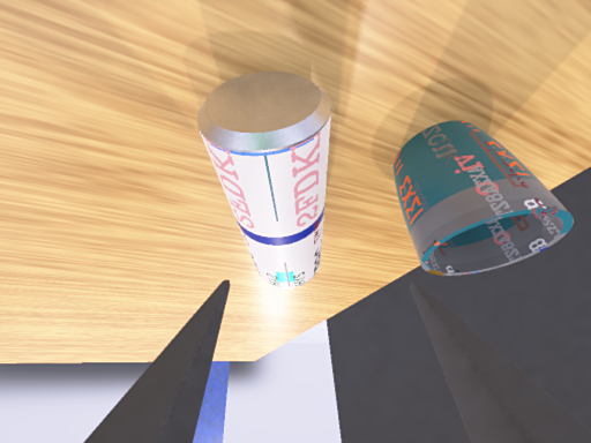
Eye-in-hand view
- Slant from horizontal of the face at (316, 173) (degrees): 49
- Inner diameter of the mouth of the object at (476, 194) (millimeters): 55
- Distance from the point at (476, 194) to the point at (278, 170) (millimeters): 84
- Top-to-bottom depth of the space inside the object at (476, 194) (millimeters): 61
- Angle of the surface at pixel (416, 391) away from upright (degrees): 0
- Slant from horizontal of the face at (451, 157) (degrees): 86
